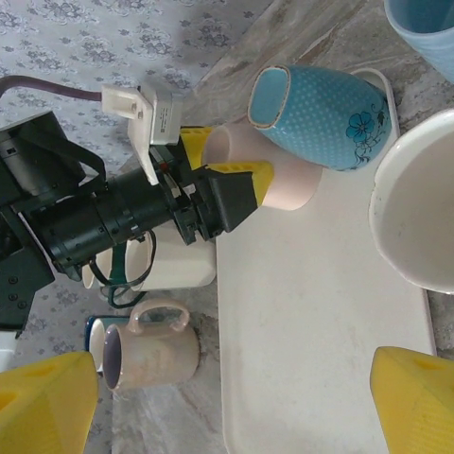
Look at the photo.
If the gripper moves 0.16 m straight forward, do its fingertips undershoot the position level with the mug @ (322, 113)? Yes or no?
yes
Which direction, right or left, would a robot push the mug @ (322, 113) to get it to the handle @ (141, 307)?
left
Tell me whether the white tray @ (311, 298) is left or right of the handle @ (141, 307) in the image.
right
The mug @ (322, 113) is the target. Does the handle @ (141, 307) need to go farther from the camera or closer to it to reach it? Answer with one word.
closer
I need the image direction: is the mug @ (322, 113) up or down from the handle @ (141, 307) in this shot?
up
In image coordinates, must the white tray @ (311, 298) move up or down to reach the mug @ (322, 113)?
up
